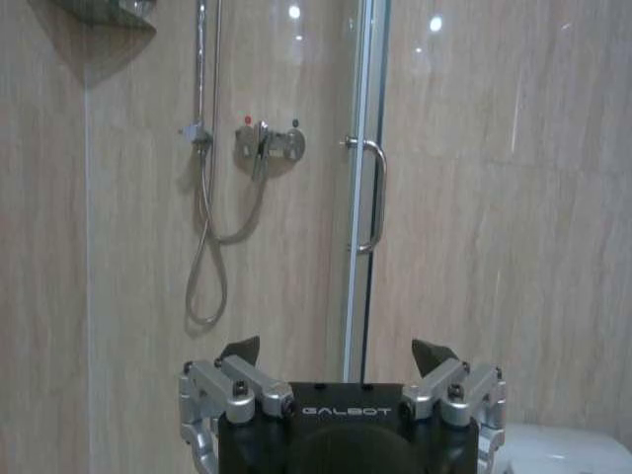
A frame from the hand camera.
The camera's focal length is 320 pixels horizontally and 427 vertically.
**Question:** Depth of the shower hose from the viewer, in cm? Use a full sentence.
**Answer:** Looking through the camera, the shower hose is about 100.9 centimetres away.

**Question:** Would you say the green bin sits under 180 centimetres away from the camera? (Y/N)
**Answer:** This photo doesn't show any green bin.

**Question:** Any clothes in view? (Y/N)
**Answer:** N.

